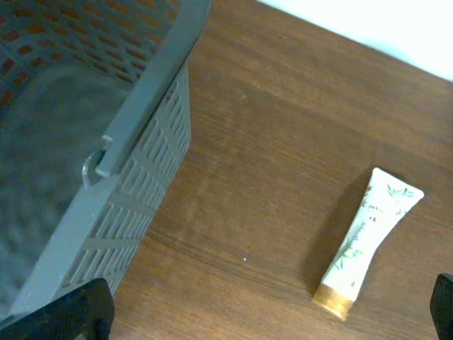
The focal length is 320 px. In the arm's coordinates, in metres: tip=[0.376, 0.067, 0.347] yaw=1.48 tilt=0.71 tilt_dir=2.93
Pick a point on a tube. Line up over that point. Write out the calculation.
Tube: pixel (365, 242)
Going straight down, the gripper lands at: (246, 269)
Error right in the image ≈ 0.157 m
Error up in the image ≈ 0.035 m
Image right, in the arm's axes = (cos(yaw), sin(yaw)) = (cos(1.48), sin(1.48)) = (0.091, 0.996)
Image up, in the arm's axes = (-sin(yaw), cos(yaw)) = (-0.996, 0.091)
Move = error right · image right + error up · image up = 0.157 · (0.091, 0.996) + 0.035 · (-0.996, 0.091) = (-0.021, 0.160) m
Goal = tip + move = (0.376, 0.067) + (-0.021, 0.160) = (0.355, 0.227) m
Distance to move = √((-0.021)² + 0.160²) = 0.161 m
Lined up before the move (within 0.02 m)? 0.161 ≥ 0.02, so no
